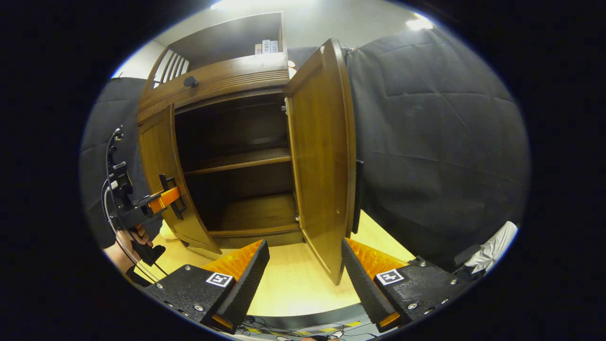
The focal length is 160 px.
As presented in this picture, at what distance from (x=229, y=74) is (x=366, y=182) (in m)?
0.99

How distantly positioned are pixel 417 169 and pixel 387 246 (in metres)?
0.42

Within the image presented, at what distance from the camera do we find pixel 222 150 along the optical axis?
669 mm

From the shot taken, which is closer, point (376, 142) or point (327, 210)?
point (327, 210)

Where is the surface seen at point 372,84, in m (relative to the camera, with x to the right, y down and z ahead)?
(0.423, -0.634, 0.710)

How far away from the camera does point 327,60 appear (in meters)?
0.13

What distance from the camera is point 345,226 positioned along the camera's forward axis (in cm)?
17.9

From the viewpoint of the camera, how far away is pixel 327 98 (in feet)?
0.52

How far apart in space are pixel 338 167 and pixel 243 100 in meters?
0.41

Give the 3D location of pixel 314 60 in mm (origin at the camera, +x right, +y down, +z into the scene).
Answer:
(14, -177, 151)

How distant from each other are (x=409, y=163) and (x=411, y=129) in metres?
0.19

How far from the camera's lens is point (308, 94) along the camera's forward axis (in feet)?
0.68

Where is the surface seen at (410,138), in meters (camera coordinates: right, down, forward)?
(0.515, -0.197, 0.584)

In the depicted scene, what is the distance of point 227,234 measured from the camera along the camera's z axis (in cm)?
46.6

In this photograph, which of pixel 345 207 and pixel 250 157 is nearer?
pixel 345 207

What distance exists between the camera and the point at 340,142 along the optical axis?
0.16 metres

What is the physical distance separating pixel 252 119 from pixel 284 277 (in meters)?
0.74

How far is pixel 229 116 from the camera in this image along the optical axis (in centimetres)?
61.7

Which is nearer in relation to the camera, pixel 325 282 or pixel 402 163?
pixel 325 282

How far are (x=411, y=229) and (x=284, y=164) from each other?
31.55 inches

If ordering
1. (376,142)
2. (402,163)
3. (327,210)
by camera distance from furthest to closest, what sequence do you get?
(376,142)
(402,163)
(327,210)

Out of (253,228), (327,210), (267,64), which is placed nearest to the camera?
(327,210)

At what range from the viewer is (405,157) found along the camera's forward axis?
2.078 ft
